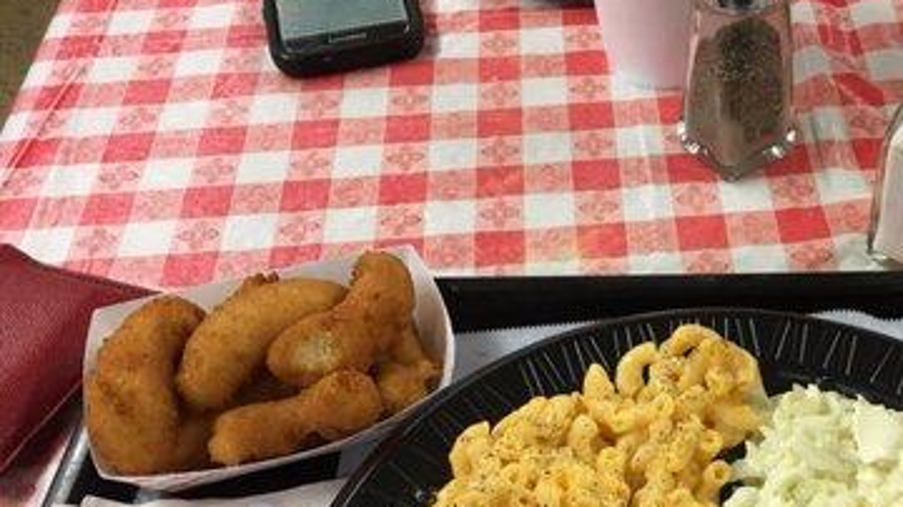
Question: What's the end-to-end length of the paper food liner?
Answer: 12.7 cm.

